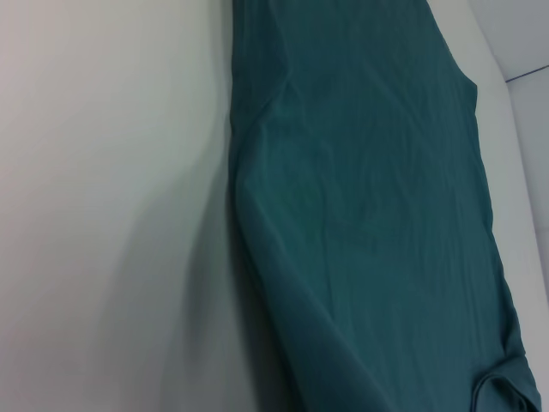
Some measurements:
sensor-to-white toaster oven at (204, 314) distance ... no white toaster oven in this image
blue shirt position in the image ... (369, 197)
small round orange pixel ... no small round orange in view
